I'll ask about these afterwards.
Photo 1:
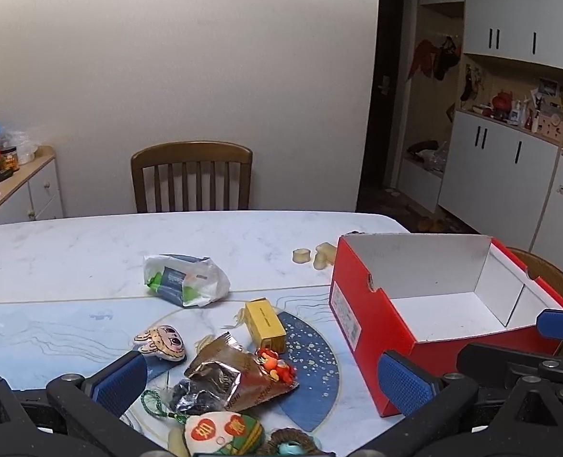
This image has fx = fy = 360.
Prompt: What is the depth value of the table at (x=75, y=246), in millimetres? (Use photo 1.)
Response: 603 mm

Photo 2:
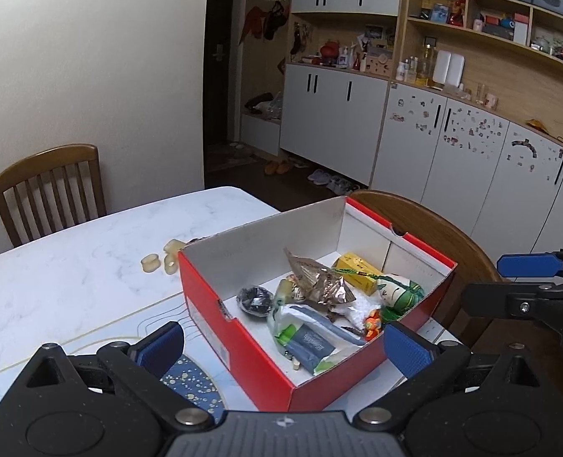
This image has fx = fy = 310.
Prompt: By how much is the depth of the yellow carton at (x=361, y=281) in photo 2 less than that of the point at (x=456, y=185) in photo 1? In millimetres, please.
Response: 2100 mm

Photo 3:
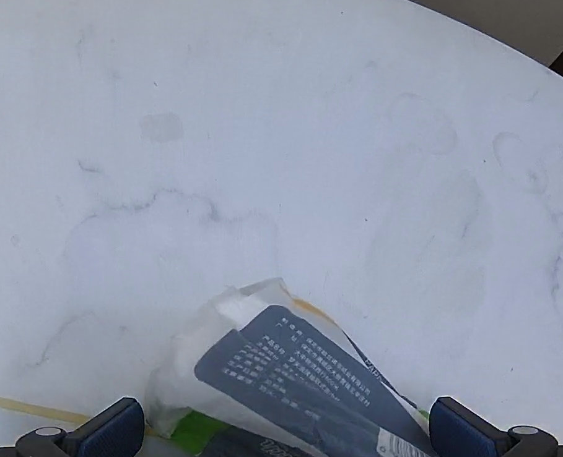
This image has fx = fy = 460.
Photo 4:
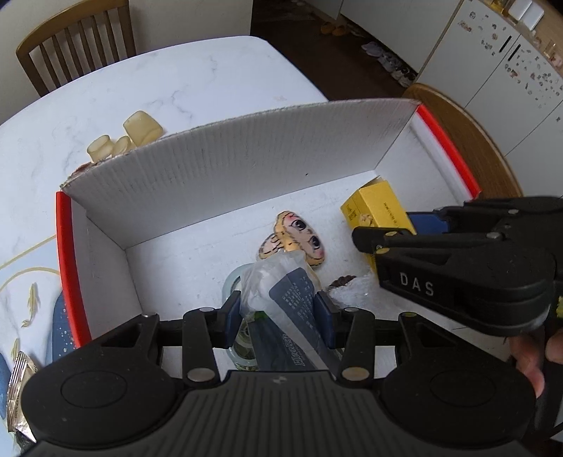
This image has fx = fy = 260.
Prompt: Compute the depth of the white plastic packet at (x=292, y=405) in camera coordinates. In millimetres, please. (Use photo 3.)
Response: 104 mm

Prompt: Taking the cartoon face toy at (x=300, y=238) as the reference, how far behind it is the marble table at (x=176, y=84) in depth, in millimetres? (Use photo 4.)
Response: 92 mm

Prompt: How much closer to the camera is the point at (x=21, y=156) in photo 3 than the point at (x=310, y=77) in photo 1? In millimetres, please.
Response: 1174 mm

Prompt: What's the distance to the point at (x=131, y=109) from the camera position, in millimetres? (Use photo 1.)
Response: 1229 mm

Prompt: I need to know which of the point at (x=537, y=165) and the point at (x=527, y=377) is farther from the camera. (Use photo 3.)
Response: the point at (x=537, y=165)

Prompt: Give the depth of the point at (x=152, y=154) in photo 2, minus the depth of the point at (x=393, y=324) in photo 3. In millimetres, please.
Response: 1085 mm

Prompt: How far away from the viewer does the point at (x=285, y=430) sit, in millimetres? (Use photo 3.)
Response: 99 mm

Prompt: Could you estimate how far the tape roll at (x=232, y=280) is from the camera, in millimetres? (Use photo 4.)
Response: 205 mm

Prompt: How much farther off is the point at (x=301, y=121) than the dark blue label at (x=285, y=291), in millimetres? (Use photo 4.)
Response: 43 mm

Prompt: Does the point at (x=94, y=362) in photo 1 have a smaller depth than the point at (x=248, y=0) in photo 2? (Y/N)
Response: Y

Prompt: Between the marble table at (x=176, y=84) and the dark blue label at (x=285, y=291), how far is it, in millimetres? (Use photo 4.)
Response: 325 mm

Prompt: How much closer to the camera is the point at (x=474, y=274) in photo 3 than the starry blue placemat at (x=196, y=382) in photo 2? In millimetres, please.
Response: 97 mm

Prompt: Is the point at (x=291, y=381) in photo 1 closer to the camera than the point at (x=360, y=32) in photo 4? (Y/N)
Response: Y

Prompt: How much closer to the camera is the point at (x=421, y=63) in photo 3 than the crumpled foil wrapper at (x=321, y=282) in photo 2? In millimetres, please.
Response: 101 mm

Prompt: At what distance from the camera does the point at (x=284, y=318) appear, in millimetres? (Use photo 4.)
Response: 116 mm

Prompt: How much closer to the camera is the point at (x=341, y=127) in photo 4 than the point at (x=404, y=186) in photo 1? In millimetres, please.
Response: 3075 mm

